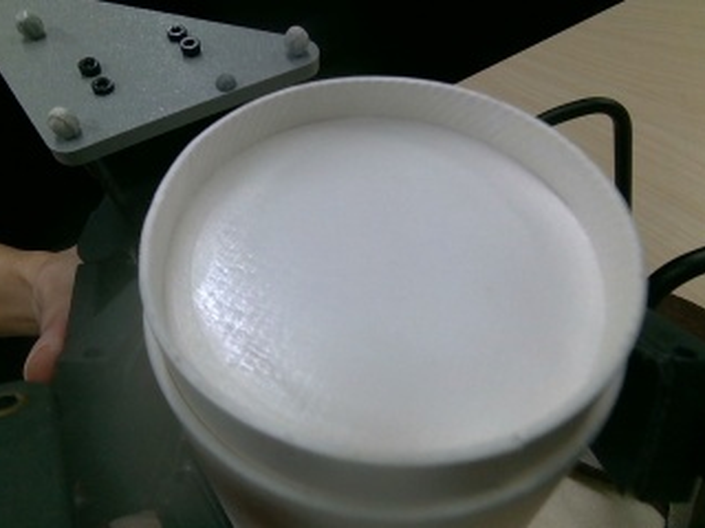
From this vantage point, how far off is the cup at (393, 298)?

about 0.067 m

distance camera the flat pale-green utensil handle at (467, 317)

There isn't a flat pale-green utensil handle in this view.

